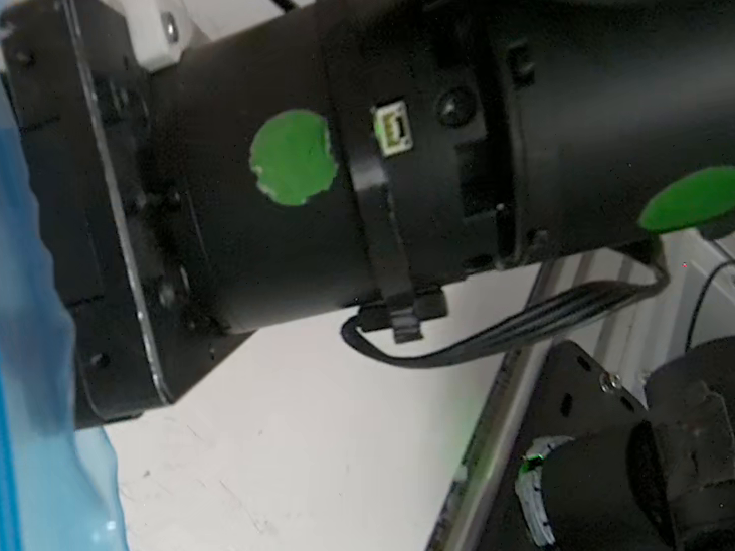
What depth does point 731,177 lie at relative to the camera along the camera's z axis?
0.125 m

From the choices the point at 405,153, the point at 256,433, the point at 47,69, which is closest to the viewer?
the point at 47,69

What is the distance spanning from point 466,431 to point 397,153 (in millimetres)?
307

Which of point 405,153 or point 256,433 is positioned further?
point 256,433

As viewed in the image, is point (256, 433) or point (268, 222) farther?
point (256, 433)

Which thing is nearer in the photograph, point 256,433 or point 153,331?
point 153,331

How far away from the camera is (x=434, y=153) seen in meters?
0.117

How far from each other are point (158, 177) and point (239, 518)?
21.6 centimetres

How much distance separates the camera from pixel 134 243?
0.328 feet

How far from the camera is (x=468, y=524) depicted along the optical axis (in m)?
0.373

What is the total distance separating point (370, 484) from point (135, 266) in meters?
0.272

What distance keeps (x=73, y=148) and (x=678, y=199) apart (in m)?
0.093

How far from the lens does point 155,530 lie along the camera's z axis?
270mm

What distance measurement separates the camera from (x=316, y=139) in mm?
117

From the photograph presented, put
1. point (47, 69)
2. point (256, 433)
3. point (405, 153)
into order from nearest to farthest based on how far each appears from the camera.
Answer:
point (47, 69) → point (405, 153) → point (256, 433)

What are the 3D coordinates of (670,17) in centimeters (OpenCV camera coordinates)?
(3.9, -3.3, 11.6)

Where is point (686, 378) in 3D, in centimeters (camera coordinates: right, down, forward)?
(12.0, 4.1, 32.4)

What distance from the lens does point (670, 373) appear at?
1.092 feet

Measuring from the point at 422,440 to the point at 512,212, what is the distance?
0.898ft

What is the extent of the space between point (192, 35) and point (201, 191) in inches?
1.66

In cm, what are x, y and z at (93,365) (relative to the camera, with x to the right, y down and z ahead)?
(-4.2, 1.3, 9.9)

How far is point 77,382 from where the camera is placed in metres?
0.101

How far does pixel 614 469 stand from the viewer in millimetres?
362
